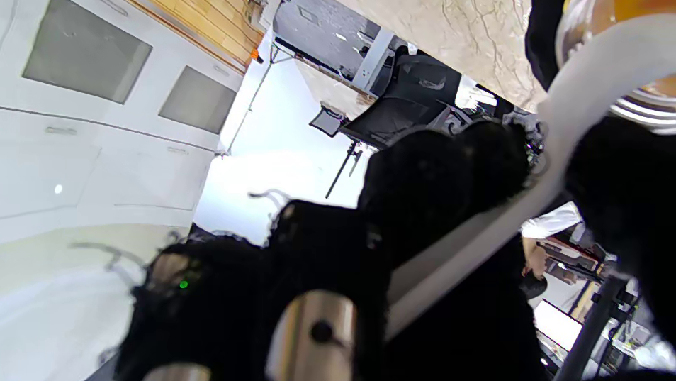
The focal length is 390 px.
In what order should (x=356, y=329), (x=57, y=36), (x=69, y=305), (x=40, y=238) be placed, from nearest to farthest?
(x=356, y=329), (x=57, y=36), (x=40, y=238), (x=69, y=305)

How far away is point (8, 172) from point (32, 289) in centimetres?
24.7

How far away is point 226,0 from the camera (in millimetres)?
846

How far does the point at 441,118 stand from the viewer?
159.3cm

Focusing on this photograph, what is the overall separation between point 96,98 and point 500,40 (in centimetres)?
67.3

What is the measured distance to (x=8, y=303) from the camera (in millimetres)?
669

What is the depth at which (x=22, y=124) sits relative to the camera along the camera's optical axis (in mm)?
560

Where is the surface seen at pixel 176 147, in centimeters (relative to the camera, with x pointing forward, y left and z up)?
(91.7, 37.3, 10.1)

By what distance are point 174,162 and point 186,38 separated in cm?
28.9

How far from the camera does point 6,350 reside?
27.77 inches

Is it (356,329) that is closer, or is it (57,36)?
(356,329)

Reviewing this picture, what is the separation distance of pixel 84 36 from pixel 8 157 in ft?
0.67

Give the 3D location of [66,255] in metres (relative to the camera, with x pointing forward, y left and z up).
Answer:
(0.747, 0.505, -0.120)

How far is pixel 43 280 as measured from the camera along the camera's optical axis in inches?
28.46

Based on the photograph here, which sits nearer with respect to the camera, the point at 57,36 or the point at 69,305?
the point at 57,36

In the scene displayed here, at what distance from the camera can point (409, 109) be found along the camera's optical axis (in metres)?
1.75

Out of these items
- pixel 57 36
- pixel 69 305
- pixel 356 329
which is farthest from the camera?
pixel 69 305

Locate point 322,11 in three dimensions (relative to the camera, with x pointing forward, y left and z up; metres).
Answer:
(3.070, 0.116, 1.422)

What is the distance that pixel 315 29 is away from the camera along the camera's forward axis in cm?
311.7

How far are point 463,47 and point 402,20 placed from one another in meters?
0.14

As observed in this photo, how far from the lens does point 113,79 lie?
681 millimetres

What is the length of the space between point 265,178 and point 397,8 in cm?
317.6
